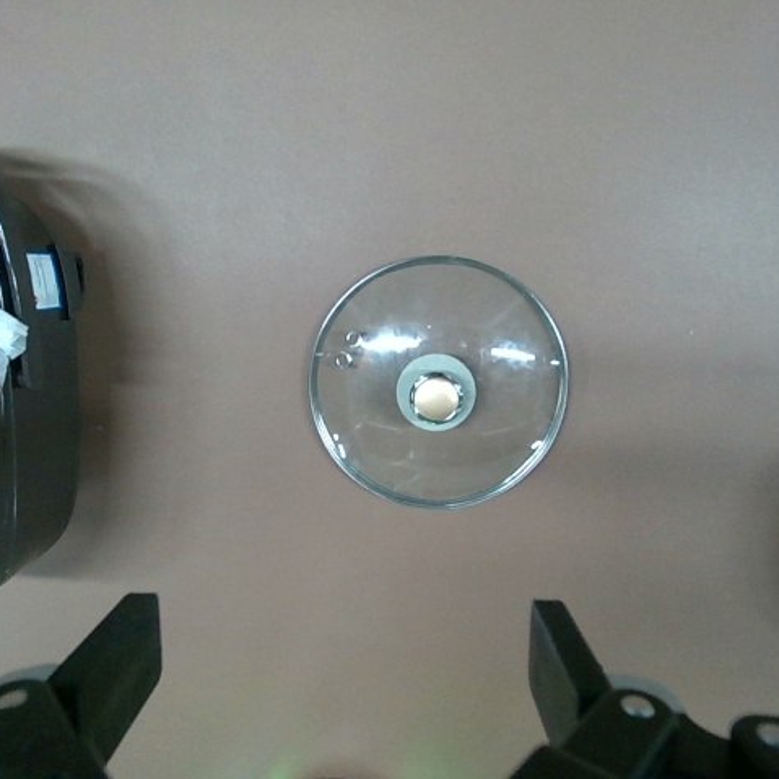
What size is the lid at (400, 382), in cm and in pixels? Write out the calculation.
True span ≈ 24.2 cm
Edge pixels: (309, 382), (566, 382)
Apparent span = 566 - 309 = 257 px
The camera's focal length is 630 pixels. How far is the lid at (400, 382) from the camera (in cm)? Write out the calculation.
Depth = focal length · true span / apparent span = 630 · 24.2 / 257 = 59.3 cm
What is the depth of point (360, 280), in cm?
58.2
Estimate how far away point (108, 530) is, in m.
0.65
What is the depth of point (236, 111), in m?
0.56
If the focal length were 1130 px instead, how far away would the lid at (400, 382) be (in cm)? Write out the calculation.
Depth = focal length · true span / apparent span = 1130 · 24.2 / 257 = 106.4 cm
